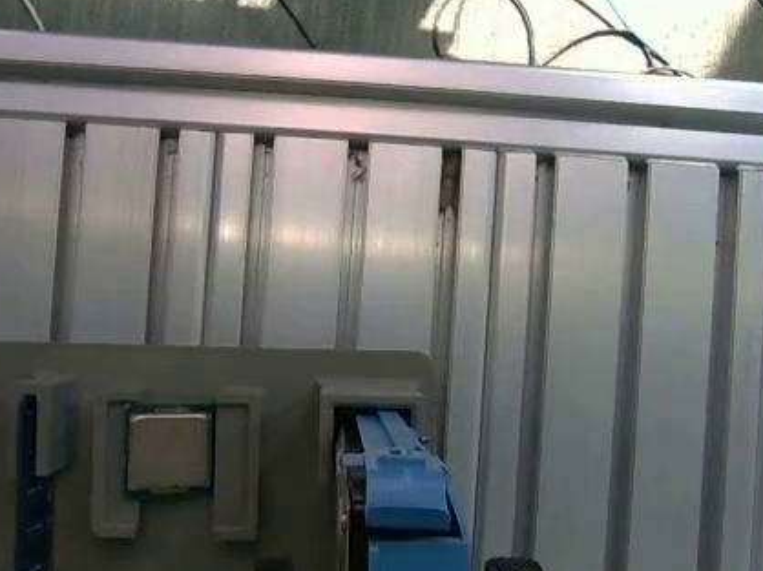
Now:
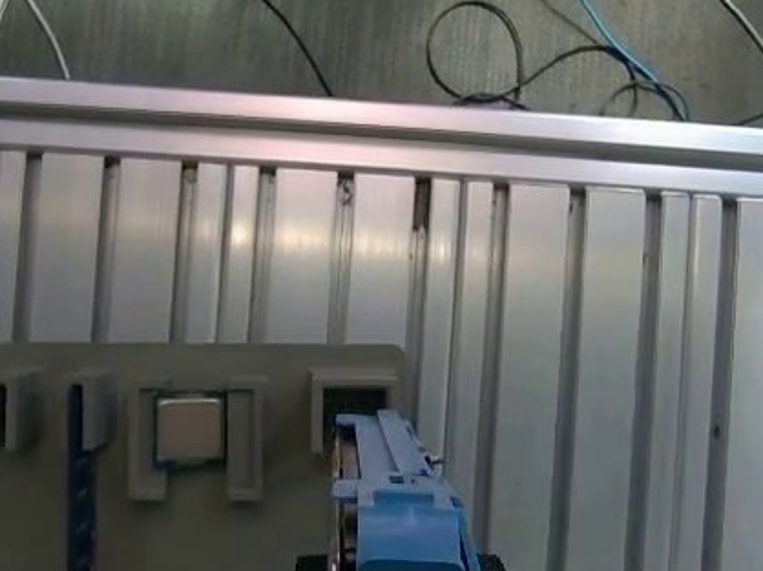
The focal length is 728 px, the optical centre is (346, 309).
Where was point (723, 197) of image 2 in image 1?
out of view
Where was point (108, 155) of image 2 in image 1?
[70, 122]
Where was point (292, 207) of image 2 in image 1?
[294, 184]
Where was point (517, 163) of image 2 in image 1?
[564, 131]
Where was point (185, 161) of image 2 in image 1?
[163, 128]
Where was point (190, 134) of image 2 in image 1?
[171, 96]
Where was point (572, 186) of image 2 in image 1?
[630, 159]
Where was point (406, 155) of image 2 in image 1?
[430, 122]
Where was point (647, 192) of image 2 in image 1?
[720, 166]
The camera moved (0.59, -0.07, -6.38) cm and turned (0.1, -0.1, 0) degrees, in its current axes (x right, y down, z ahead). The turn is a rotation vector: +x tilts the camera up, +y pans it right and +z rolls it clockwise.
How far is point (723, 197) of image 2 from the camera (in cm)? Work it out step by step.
Match in image 1: out of view, so can't triangulate
Depth ~ 37.5 cm
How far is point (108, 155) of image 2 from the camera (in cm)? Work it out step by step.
Match in image 1: (70, 122)
Lens distortion: small
Without the rotation = (70, 122) rotated by (-0.1, 0.1, 0) degrees = (72, 123)
Shift in x = 72 - 108 = -36 px
Pixels from centre = 72 - 346 = -274 px
Depth = (focal length * move right - pixels from centre * move ahead) / shift = (728 * 0.59 - (-274) * (-6.38)) / (-36) = (429.52 - 1748.12) / (-36) = -1318.6 / (-36) = 36.6 cm
